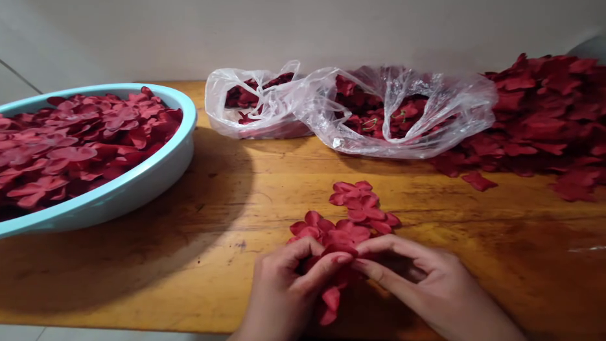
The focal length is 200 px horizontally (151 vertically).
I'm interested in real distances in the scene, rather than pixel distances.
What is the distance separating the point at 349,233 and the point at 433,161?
22.7 cm

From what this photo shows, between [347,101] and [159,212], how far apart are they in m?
0.43

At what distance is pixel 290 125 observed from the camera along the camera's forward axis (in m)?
0.39

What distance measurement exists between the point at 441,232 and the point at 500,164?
0.19m

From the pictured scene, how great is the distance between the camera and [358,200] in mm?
301

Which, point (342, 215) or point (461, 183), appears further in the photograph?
point (461, 183)

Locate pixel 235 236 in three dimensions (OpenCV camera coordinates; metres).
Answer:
(-0.089, 0.113, 0.271)

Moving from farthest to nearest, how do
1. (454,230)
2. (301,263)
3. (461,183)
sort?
(461,183), (454,230), (301,263)

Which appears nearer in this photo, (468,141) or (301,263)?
(301,263)

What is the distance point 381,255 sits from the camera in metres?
0.21

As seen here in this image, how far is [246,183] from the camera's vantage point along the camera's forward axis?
0.33 m

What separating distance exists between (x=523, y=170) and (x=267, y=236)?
1.390ft

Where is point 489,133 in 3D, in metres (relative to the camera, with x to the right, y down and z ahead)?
(0.311, -0.084, 0.354)

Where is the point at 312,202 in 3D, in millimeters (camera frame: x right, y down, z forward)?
(13, 60, 309)

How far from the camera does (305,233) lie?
26.9 cm

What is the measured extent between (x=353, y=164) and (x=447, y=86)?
21.1 centimetres

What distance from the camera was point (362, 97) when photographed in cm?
42.2

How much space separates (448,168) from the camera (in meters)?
0.35

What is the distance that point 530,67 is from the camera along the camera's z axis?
326 millimetres

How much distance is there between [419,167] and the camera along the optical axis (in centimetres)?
35.5

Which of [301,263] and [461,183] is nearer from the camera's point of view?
[301,263]

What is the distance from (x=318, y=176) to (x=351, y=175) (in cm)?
5.4

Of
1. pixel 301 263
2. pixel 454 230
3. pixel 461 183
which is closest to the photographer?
pixel 301 263
